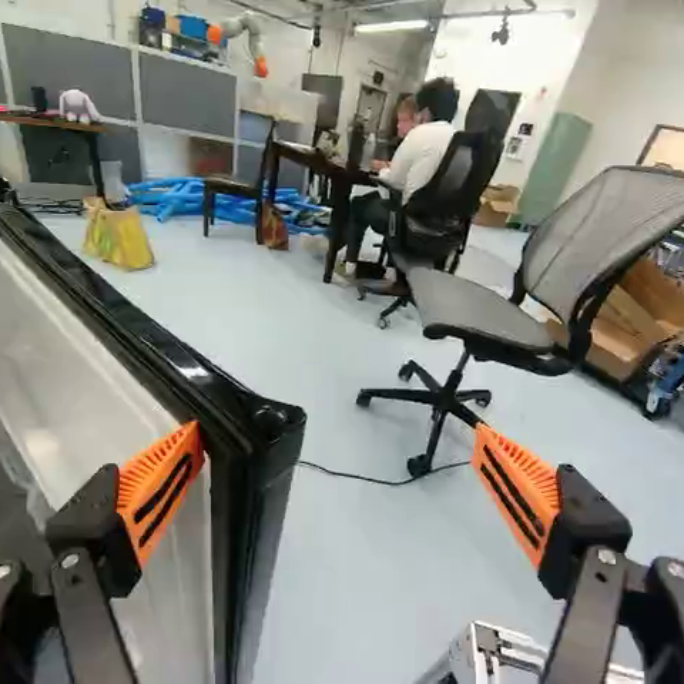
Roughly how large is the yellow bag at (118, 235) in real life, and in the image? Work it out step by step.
True span ≈ 40.9 cm
Endpoints: (84, 233), (148, 237)
Apparent span = sqrt((148 - 84)^2 + (237 - 233)^2) = 64 px
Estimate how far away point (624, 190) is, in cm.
100.9
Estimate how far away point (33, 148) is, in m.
2.467
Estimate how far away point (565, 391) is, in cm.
188.0
